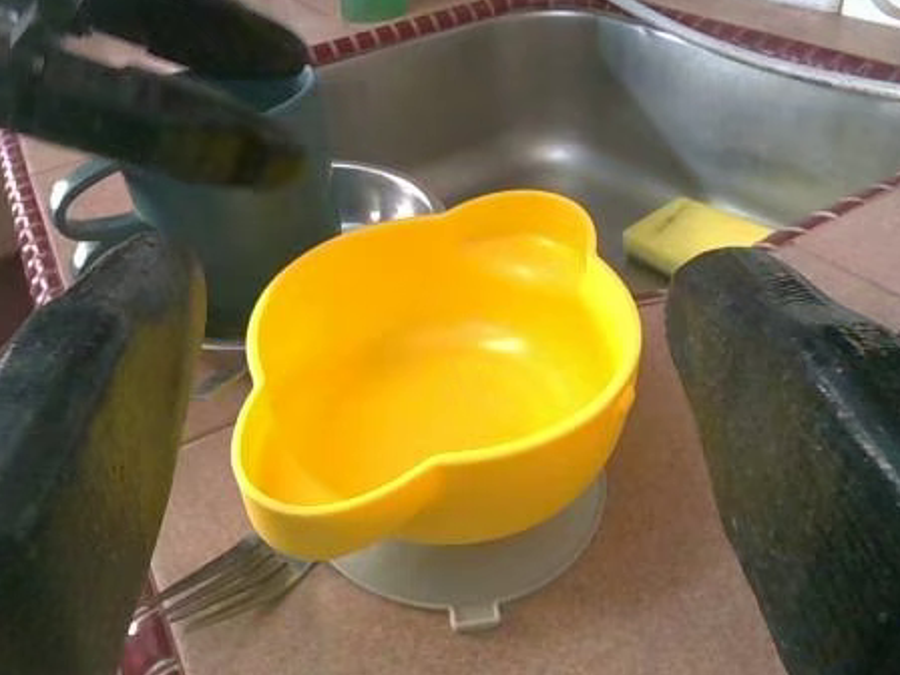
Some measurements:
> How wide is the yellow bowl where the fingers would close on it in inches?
Best guess: 4.3 in.
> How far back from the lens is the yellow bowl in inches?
Depth: 10.3 in.
